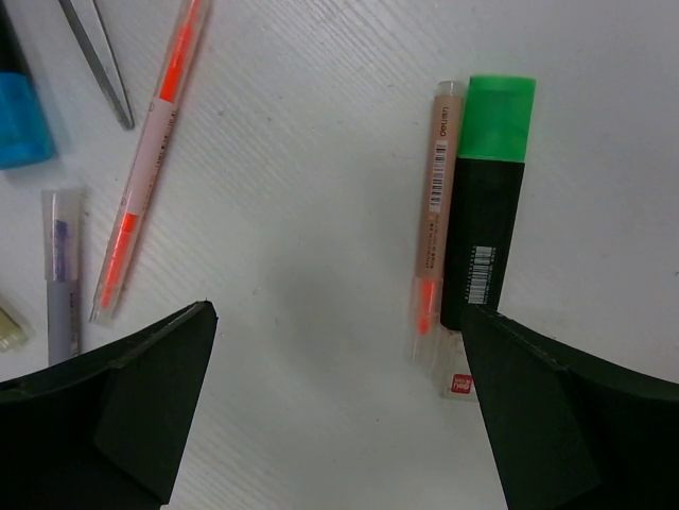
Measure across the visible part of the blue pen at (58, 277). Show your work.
Physical size ≈ 1.3 cm
Edge pixels: (46, 277), (77, 277)
Apparent size = 77 − 46 = 31 px
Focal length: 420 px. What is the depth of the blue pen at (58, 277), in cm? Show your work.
Depth = focal length × physical size ÷ apparent size = 420 × 1.3 ÷ 31 = 17.6 cm
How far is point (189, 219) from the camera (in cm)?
18.0
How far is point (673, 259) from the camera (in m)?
0.186
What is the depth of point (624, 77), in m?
0.171
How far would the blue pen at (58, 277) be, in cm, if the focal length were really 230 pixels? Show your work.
Depth = focal length × physical size ÷ apparent size = 230 × 1.3 ÷ 31 = 9.6 cm
